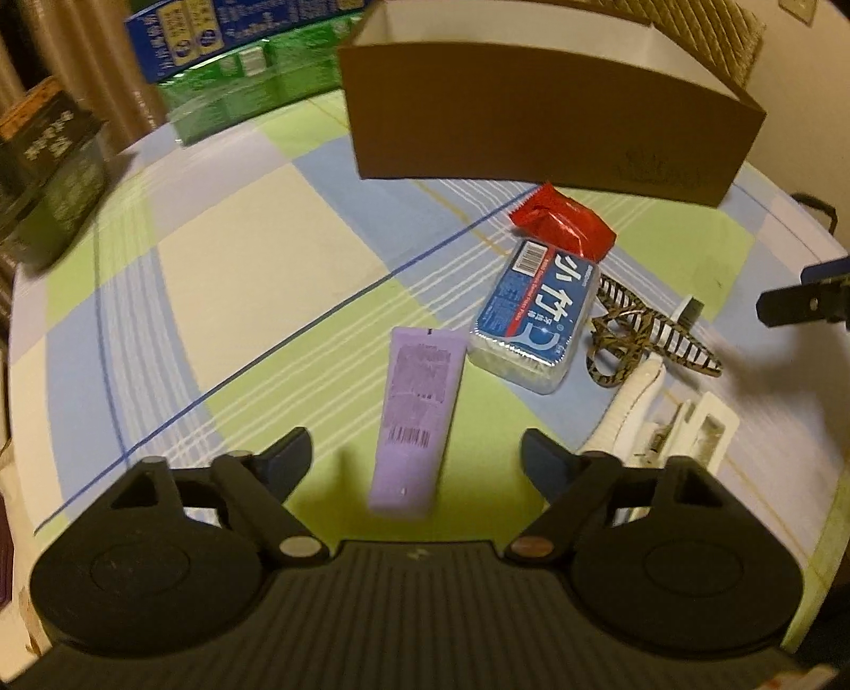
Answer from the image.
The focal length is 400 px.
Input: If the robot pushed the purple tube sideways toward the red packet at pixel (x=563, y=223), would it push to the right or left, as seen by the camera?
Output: right
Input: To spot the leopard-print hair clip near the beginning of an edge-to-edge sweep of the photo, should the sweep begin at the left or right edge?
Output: right
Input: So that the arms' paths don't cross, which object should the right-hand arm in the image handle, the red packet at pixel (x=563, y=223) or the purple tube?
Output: the red packet
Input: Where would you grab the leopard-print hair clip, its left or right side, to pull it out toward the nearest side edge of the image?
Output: right
